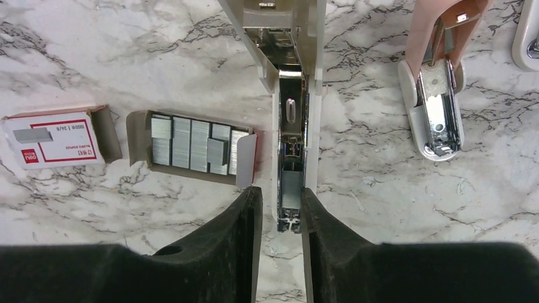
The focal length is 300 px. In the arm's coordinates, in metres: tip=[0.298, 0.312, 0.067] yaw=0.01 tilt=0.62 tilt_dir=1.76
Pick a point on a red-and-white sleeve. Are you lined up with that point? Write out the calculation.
Red-and-white sleeve: pixel (51, 137)
Going straight down, the gripper lands at: (280, 194)
Offset right in the picture ≈ -0.160 m
Offset up in the picture ≈ 0.021 m
Picture right, in the arm's axes = (cos(yaw), sin(yaw)) = (cos(0.01), sin(0.01)) = (1.000, 0.010)
Picture up, in the arm's axes = (-sin(yaw), cos(yaw)) = (-0.010, 1.000)
Move = offset right × picture right + offset up × picture up = -0.160 × (1.000, 0.010) + 0.021 × (-0.010, 1.000) = (-0.160, 0.019) m
Goal = tip + move = (0.298, 0.312) + (-0.160, 0.019) = (0.138, 0.331) m
Length of the move = √((-0.160)² + 0.019²) = 0.161 m
Lined up (within 0.02 m)? 0.161 ≥ 0.02, so no
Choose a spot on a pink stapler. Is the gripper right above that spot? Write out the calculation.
Pink stapler: pixel (439, 81)
Going straight down, the gripper lands at: (280, 194)
Offset right in the picture ≈ 0.081 m
Offset up in the picture ≈ 0.054 m
Picture right, in the arm's axes = (cos(yaw), sin(yaw)) = (cos(0.01), sin(0.01)) = (1.000, 0.010)
Picture up, in the arm's axes = (-sin(yaw), cos(yaw)) = (-0.010, 1.000)
Move = offset right × picture right + offset up × picture up = 0.081 × (1.000, 0.010) + 0.054 × (-0.010, 1.000) = (0.080, 0.055) m
Goal = tip + move = (0.298, 0.312) + (0.080, 0.055) = (0.378, 0.367) m
Length of the move = √(0.080² + 0.055²) = 0.097 m
Lined up (within 0.02 m)? 0.097 ≥ 0.02, so no
